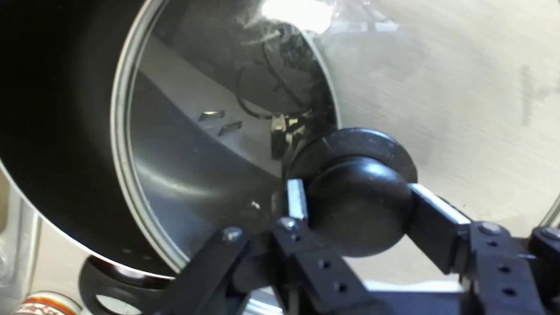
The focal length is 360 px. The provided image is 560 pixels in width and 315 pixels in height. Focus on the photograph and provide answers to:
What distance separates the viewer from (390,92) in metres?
0.313

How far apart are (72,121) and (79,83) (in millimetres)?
37

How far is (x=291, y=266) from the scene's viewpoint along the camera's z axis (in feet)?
0.341

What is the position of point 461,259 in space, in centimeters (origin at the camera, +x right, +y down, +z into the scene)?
(5.3, 3.0, 10.5)

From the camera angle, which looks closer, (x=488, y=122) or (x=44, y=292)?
(x=488, y=122)

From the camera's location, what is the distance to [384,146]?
6.51 inches

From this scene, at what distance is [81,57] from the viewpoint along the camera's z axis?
0.346 metres

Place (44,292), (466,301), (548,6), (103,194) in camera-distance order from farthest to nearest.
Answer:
1. (44,292)
2. (103,194)
3. (548,6)
4. (466,301)

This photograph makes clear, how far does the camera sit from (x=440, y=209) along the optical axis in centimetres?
13.7

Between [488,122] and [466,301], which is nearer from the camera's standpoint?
[466,301]

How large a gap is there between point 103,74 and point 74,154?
83 mm

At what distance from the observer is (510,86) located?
11.68 inches

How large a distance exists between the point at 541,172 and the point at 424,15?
0.173 meters

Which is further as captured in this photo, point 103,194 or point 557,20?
point 103,194

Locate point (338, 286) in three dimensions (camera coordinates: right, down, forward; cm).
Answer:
(1.4, 3.2, 8.8)

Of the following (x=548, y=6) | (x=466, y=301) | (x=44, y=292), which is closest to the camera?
(x=466, y=301)

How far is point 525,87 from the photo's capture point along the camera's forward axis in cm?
29.4

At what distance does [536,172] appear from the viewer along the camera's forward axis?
1.030ft

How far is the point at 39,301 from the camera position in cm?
48.8

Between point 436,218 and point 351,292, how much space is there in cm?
6.7

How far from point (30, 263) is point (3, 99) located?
283 millimetres

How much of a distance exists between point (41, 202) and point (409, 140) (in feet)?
1.060

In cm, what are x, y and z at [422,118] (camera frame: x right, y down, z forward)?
(12.7, -3.5, 32.0)
